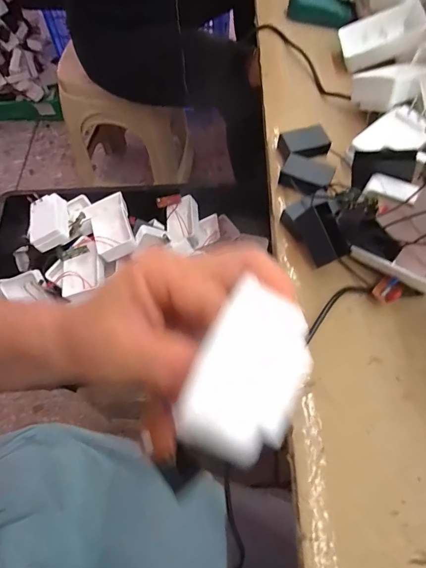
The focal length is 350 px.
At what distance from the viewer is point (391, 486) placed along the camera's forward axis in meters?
0.246

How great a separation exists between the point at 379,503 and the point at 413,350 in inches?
4.63

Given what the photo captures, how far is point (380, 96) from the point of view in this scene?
37.9cm

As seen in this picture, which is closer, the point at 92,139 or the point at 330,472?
the point at 330,472

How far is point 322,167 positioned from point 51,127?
1.497 metres

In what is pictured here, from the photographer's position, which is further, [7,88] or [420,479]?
[7,88]

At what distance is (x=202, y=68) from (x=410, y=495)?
0.856 meters

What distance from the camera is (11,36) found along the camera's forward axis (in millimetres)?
1334

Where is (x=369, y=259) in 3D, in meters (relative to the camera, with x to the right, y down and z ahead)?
(0.130, -0.020, 0.293)

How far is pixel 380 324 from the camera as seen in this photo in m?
0.296

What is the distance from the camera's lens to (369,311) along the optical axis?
30.0cm

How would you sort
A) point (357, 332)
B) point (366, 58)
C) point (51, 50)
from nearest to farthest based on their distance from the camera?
1. point (357, 332)
2. point (366, 58)
3. point (51, 50)

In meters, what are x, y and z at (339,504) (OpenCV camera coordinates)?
(0.086, 0.150, 0.240)

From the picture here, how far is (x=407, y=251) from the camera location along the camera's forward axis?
0.973 ft

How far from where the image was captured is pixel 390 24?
431 millimetres

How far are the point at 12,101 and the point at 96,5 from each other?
100.1cm

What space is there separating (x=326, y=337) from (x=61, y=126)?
5.219ft

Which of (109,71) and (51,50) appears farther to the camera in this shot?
(51,50)

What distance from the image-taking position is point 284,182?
1.157 ft

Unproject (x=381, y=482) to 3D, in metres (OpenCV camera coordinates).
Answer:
(0.118, 0.139, 0.247)

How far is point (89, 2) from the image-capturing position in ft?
2.254

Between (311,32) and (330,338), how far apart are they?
16.61 inches

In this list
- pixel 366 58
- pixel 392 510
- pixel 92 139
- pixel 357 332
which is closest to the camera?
pixel 392 510
